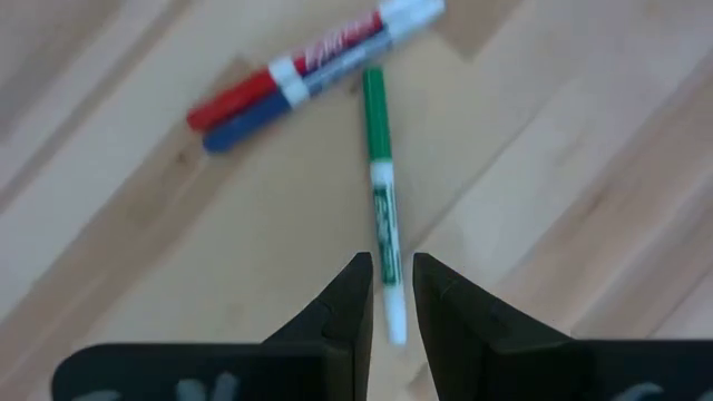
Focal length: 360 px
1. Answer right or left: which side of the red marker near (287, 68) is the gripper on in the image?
right
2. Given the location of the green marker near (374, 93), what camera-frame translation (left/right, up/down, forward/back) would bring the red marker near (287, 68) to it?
4.1 centimeters to the right; 1.1 centimeters down; 0.3 centimeters forward
